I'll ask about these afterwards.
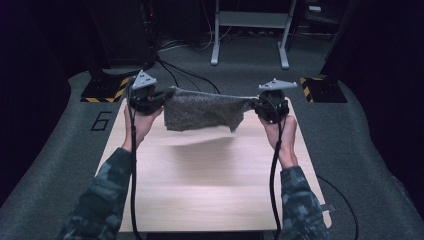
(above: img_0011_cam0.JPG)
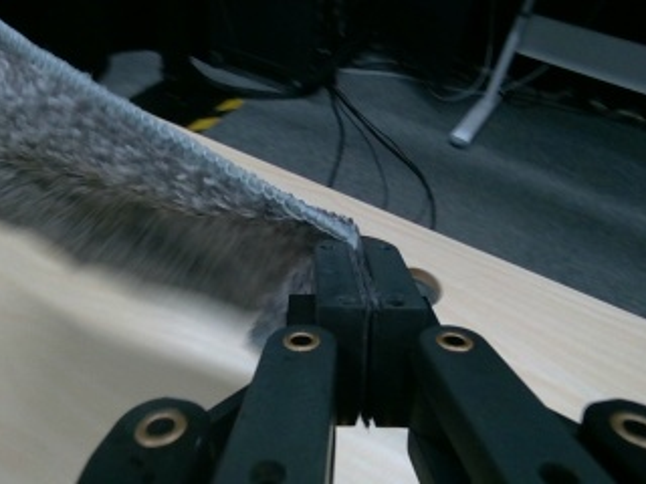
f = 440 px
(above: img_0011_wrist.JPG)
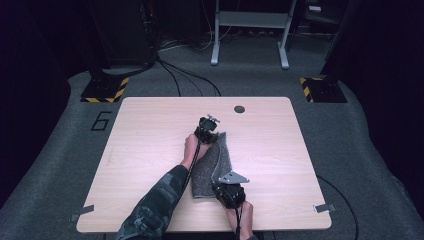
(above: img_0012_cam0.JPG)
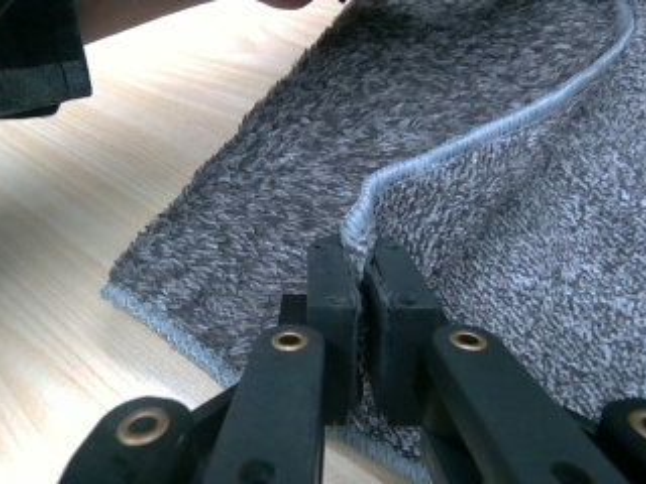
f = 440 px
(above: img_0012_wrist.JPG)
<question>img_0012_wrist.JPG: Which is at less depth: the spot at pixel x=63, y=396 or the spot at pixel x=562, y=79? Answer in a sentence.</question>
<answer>I'd say the spot at pixel x=63, y=396.</answer>
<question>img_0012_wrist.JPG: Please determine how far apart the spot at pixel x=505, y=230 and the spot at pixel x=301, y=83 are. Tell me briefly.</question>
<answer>About 0.10 m.</answer>
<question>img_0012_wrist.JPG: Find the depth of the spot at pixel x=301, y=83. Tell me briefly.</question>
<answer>About 0.18 m.</answer>
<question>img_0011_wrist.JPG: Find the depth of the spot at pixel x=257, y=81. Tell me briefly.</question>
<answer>1.95 m from the camera.</answer>
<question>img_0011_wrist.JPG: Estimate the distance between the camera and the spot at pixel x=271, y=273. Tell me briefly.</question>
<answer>Close to 0.14 m.</answer>
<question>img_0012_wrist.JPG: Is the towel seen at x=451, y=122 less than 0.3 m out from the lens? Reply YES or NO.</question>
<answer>YES</answer>
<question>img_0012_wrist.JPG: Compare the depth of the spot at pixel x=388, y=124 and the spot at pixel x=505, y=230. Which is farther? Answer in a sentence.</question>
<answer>The spot at pixel x=388, y=124 is more distant.</answer>
